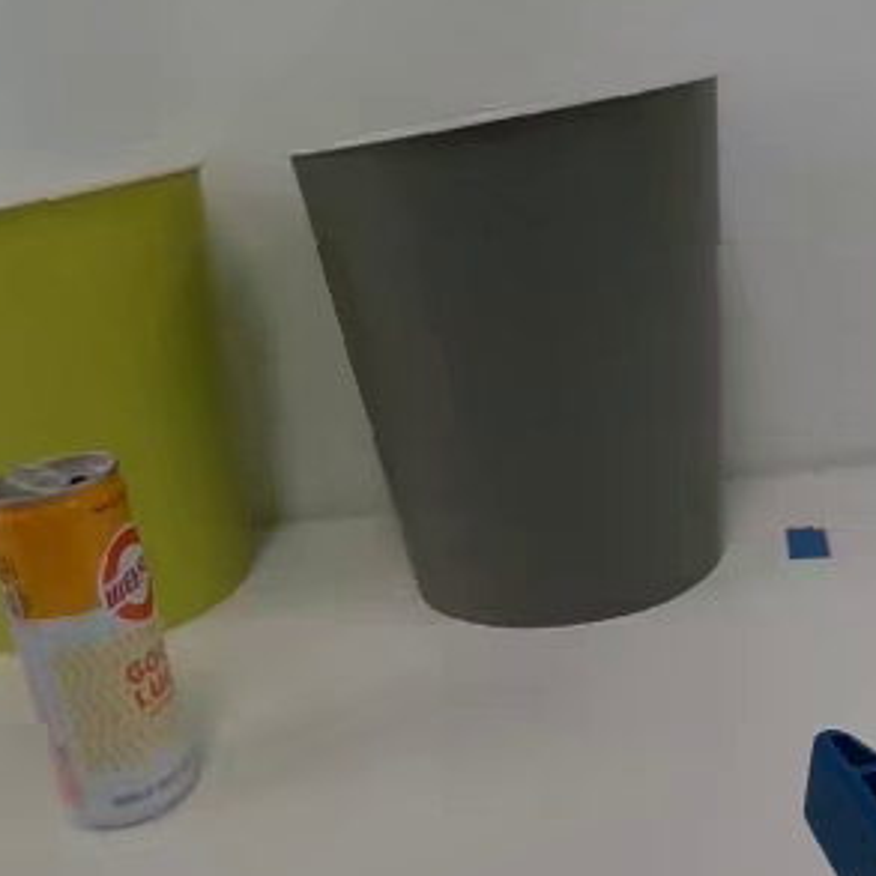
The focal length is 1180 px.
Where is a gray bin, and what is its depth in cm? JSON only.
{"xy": [533, 378], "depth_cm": 49.5}
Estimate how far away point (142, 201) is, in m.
0.56
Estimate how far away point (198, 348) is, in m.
0.61
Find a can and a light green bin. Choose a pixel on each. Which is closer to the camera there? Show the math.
Can: at (100, 653), depth ≈ 41.8 cm
Light green bin: at (40, 360), depth ≈ 55.1 cm
Compare the depths: 41.8 < 55.1
Closer to the camera: can
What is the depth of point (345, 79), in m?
0.66
